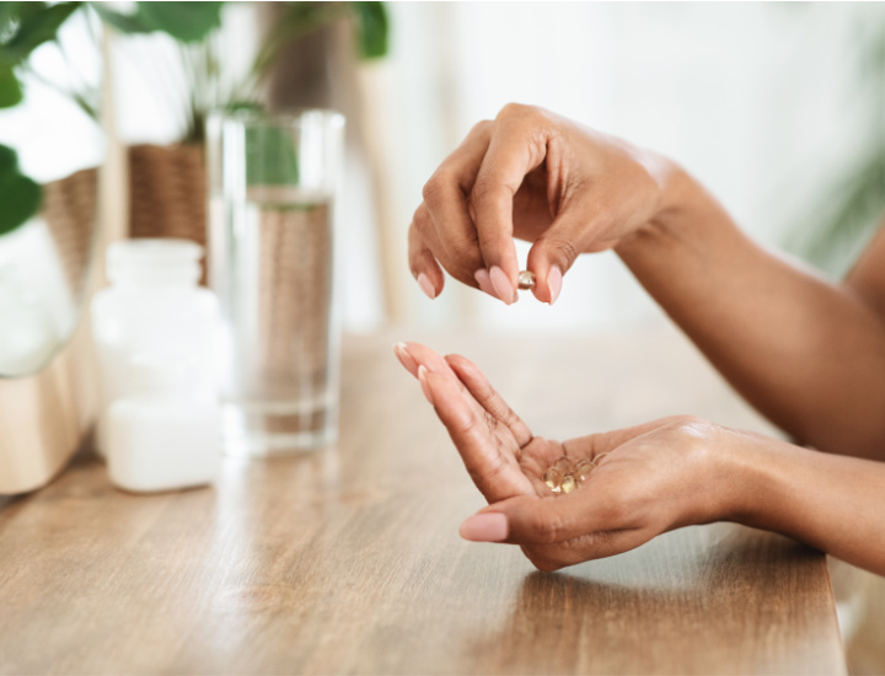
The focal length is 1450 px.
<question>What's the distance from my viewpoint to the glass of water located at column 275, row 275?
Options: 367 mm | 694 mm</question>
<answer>694 mm</answer>
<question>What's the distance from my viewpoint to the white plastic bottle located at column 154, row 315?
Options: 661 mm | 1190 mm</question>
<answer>661 mm</answer>
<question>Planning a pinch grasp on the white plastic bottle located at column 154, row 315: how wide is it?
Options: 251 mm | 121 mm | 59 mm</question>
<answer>59 mm</answer>
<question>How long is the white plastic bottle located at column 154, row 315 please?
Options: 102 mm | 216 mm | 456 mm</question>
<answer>102 mm</answer>
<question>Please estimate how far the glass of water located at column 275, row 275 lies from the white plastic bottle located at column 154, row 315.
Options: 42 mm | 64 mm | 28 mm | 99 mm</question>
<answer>64 mm</answer>
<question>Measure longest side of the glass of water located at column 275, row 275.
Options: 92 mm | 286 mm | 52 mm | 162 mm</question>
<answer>162 mm</answer>
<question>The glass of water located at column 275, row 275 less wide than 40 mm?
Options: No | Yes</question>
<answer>No</answer>
